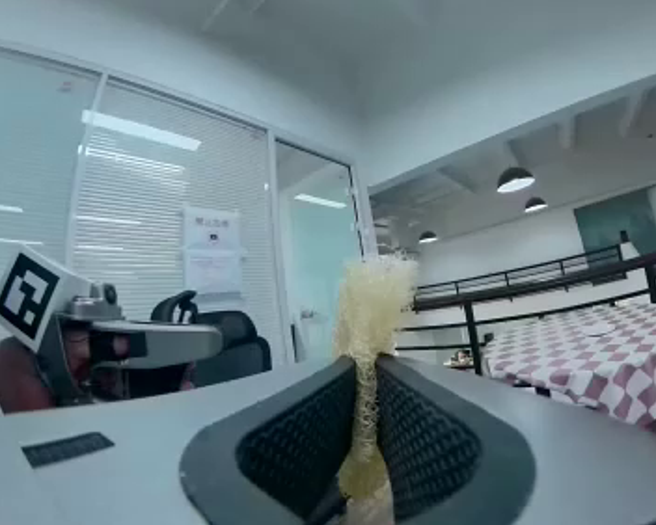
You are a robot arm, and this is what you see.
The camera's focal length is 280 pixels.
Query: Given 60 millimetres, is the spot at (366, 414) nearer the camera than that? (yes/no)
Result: no
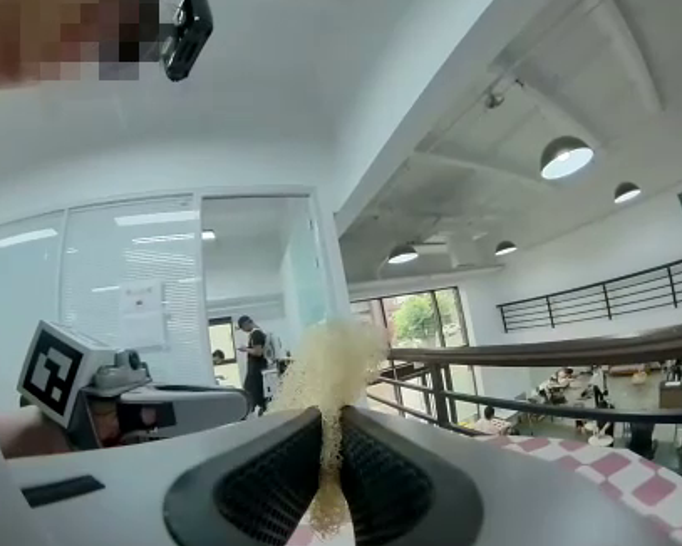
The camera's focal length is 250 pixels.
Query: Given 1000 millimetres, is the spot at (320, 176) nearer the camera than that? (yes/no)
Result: no
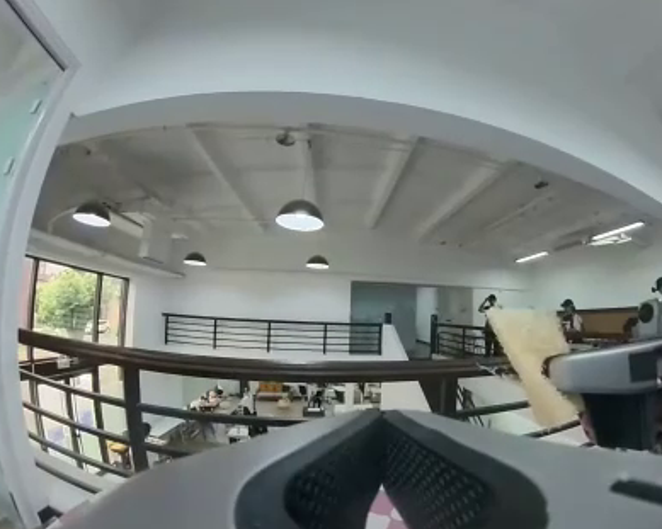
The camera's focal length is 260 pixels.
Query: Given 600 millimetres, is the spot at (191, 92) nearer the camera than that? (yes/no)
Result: no
